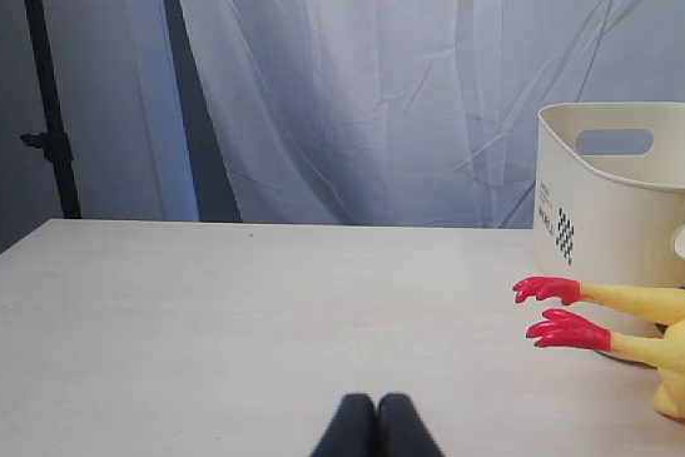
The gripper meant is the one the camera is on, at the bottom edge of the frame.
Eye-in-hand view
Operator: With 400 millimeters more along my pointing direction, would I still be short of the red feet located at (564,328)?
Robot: no
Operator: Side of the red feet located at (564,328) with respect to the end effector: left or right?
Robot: Right, I think.
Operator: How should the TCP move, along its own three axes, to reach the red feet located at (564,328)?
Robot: You'd move 108 millimeters right, 82 millimeters down and 219 millimeters forward.
